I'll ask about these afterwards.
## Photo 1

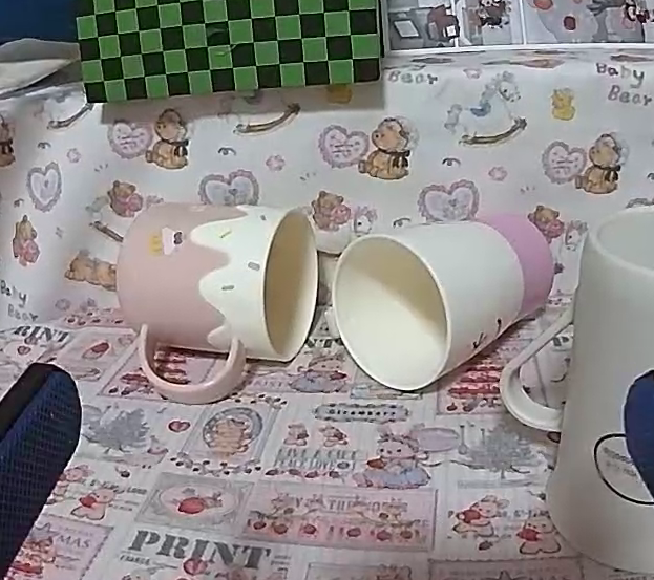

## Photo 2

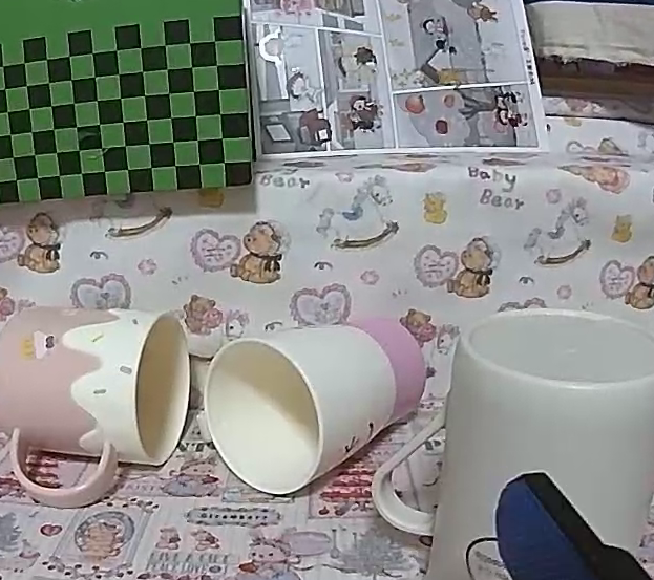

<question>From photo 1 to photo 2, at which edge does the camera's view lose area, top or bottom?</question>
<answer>bottom</answer>
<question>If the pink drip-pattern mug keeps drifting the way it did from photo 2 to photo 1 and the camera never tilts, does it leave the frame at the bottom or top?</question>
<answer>top</answer>
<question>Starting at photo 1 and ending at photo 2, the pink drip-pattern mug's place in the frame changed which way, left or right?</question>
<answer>left</answer>
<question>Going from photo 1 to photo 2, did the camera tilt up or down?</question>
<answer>up</answer>
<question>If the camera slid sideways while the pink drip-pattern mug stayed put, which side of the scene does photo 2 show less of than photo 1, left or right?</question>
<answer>left</answer>
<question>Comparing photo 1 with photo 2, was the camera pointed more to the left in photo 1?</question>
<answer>yes</answer>
